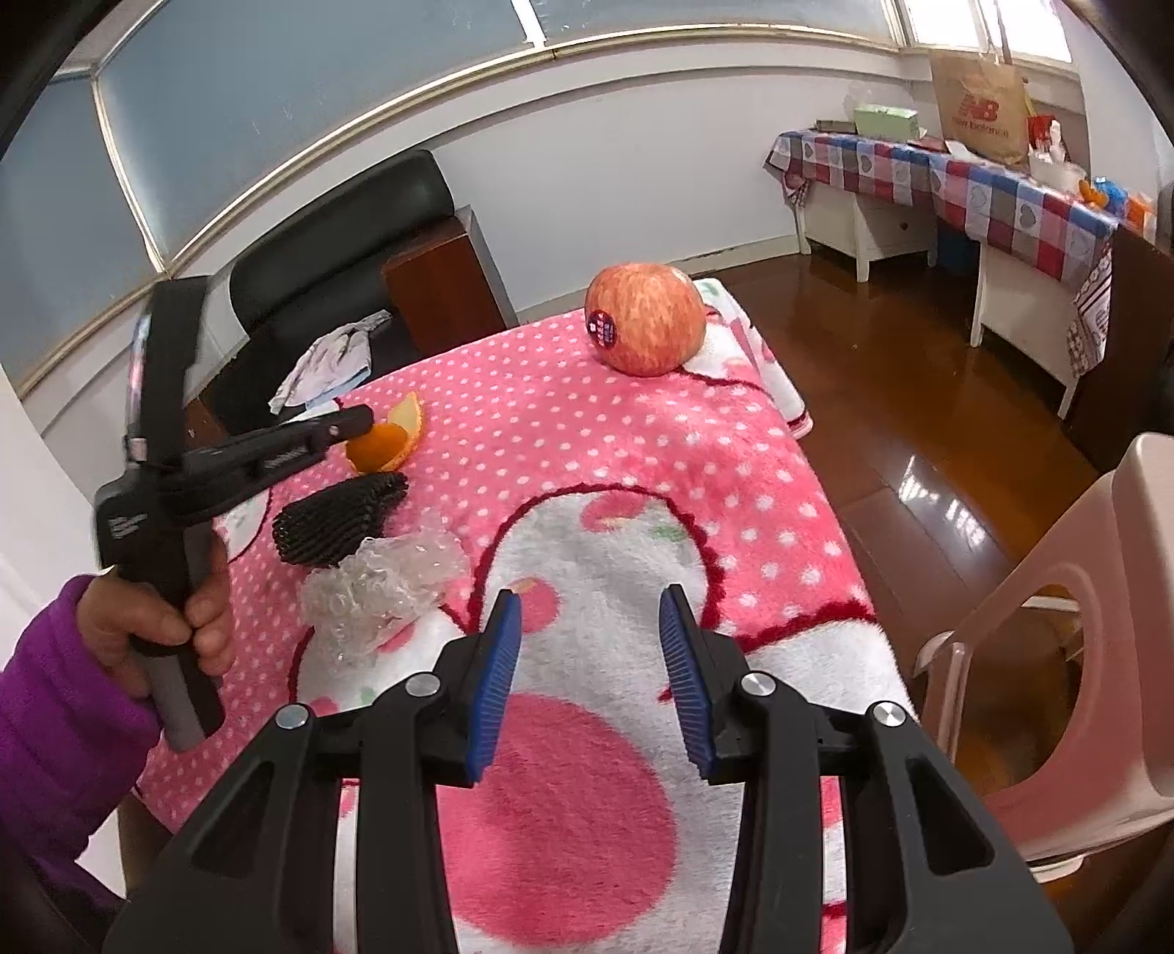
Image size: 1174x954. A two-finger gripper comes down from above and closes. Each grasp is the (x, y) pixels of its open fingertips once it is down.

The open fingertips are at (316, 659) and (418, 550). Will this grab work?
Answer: Yes

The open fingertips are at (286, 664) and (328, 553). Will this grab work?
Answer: No

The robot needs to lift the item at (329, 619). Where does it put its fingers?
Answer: [[416, 666], [448, 528]]

